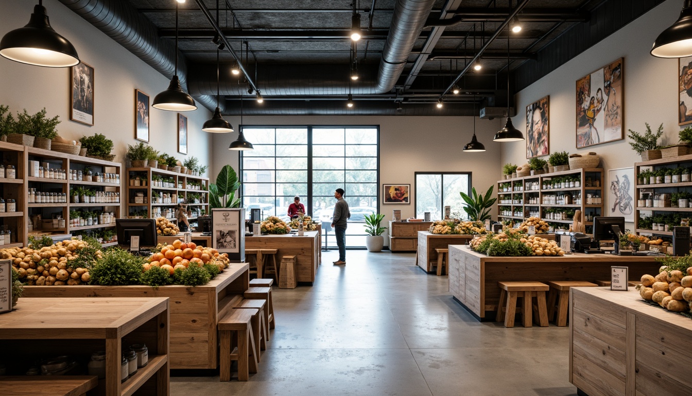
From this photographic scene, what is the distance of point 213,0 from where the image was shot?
23.8ft

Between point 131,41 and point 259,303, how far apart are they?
555 centimetres

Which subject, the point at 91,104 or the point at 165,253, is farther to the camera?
the point at 91,104

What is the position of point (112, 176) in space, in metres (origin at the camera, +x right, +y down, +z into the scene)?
(-3.75, -0.35, 6.69)

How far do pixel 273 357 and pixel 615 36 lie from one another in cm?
759

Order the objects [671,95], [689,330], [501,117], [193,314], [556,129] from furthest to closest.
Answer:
[501,117] > [556,129] > [671,95] > [193,314] > [689,330]

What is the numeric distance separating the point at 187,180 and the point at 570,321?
900cm

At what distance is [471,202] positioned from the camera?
12.3 m

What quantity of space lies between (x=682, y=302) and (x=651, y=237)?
14.0 feet

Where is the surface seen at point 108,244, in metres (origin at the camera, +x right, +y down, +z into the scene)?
(-3.60, 0.70, 6.30)

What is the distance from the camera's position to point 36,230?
207 inches

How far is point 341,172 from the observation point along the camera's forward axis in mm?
13281

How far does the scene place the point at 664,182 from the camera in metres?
5.59

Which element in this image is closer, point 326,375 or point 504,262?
point 326,375

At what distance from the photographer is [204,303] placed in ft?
11.1

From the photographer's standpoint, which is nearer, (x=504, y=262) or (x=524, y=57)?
(x=504, y=262)

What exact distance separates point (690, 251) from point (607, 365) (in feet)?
3.09

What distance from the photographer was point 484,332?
480 cm

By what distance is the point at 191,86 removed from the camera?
403 inches

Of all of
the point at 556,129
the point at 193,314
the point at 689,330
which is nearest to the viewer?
the point at 689,330

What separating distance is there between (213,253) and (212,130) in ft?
11.7

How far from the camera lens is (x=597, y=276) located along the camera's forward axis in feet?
17.7

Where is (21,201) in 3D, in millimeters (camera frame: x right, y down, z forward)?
(-3579, 43, 4586)
